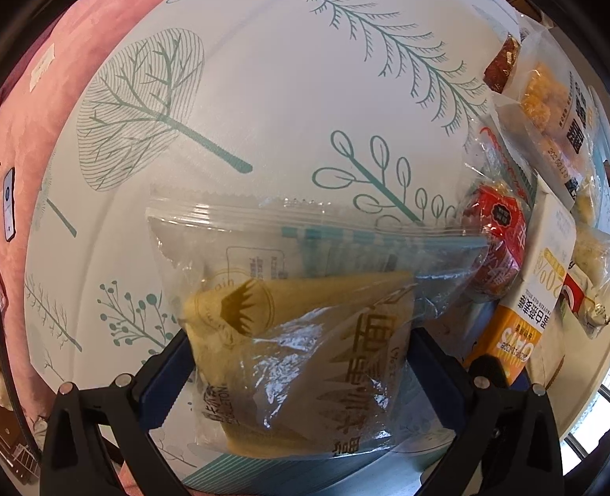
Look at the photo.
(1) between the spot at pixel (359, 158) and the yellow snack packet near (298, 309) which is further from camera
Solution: The spot at pixel (359, 158).
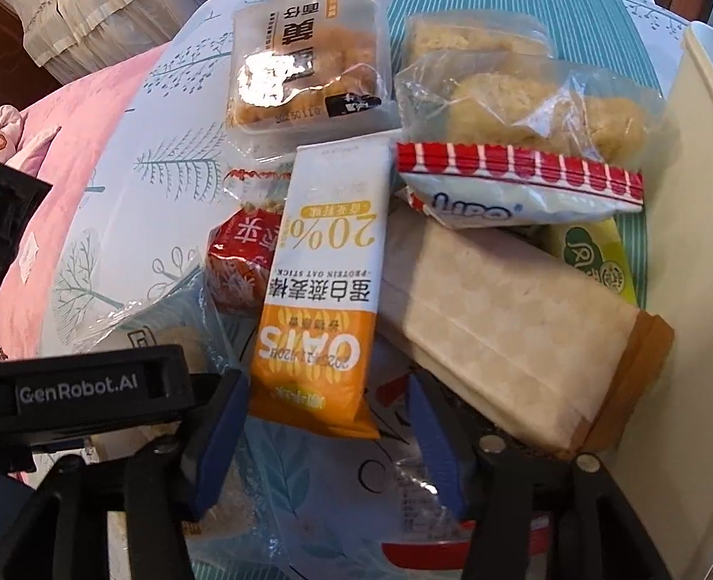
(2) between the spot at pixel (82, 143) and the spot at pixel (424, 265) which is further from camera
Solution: The spot at pixel (82, 143).
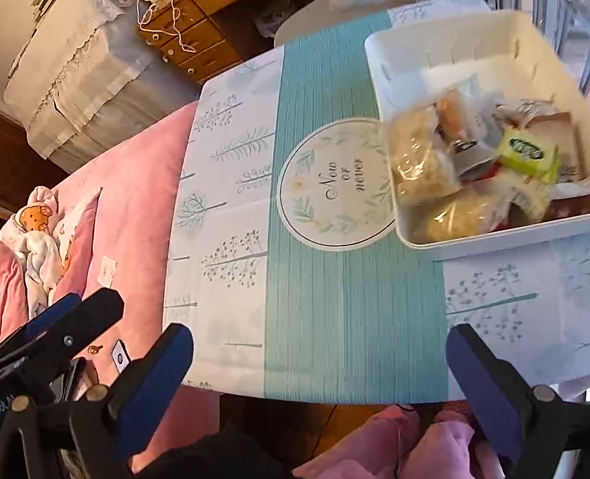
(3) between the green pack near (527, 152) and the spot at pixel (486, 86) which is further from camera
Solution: The spot at pixel (486, 86).
